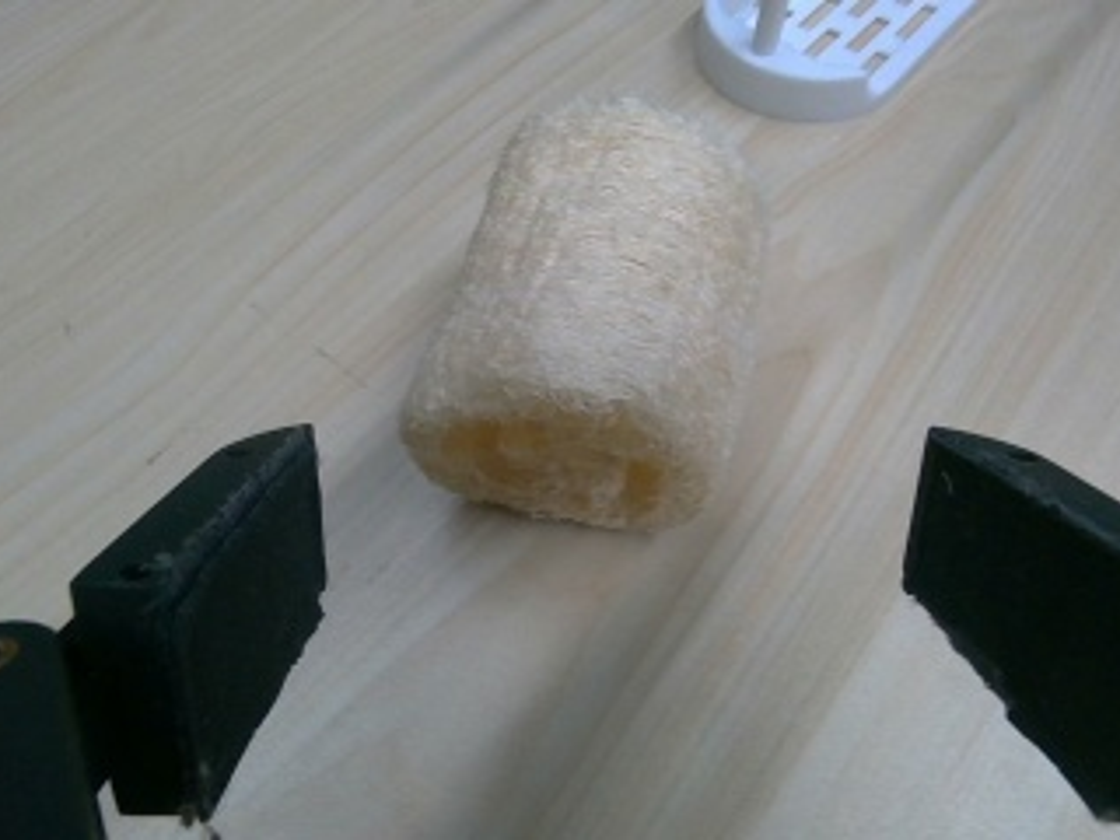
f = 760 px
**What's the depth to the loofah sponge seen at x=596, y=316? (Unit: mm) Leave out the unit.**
128

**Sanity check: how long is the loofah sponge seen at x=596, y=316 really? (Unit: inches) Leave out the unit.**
3.3

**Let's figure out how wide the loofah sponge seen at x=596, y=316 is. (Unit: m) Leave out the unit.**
0.055

